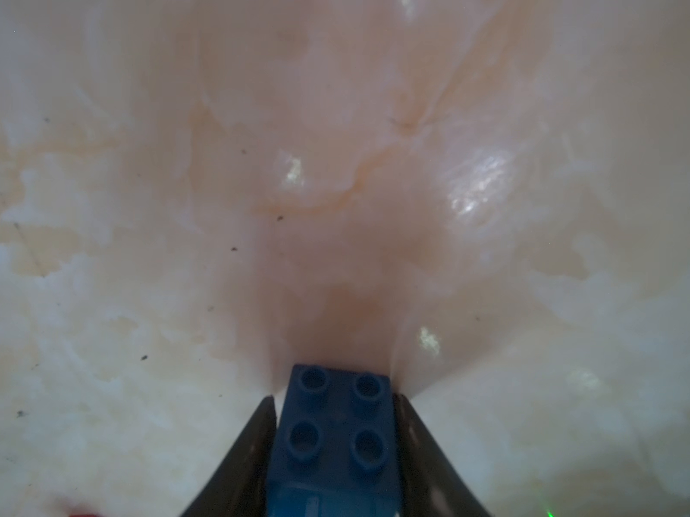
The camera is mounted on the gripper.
From the viewpoint of this photo, the spot at pixel (277, 303) is 85 millimeters away.
From the viewpoint of this photo, the spot at pixel (327, 191) is 68 millimeters away.
From the viewpoint of this photo, the spot at pixel (473, 258) is 75 millimeters away.
From the viewpoint of this photo, the spot at pixel (271, 277) is 81 millimeters away.
